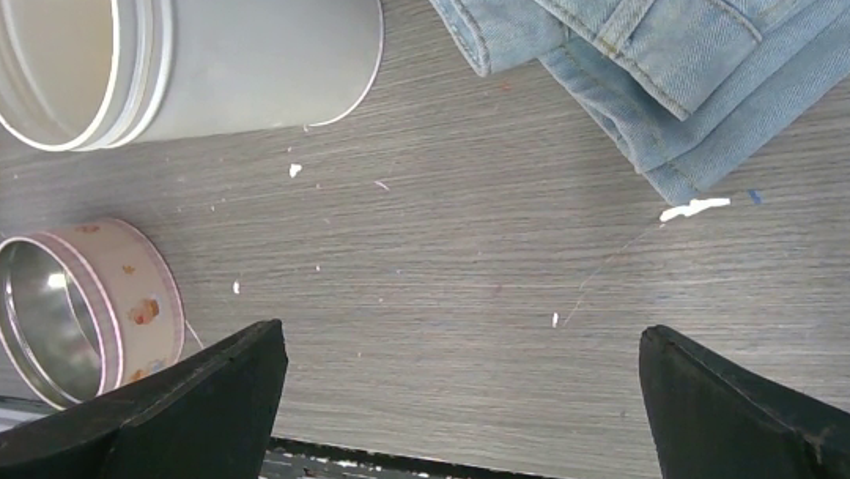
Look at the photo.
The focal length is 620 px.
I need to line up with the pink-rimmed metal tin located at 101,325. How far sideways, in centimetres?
Maybe 24.6 centimetres to the left.
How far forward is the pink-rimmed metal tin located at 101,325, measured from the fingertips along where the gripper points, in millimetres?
151 millimetres.
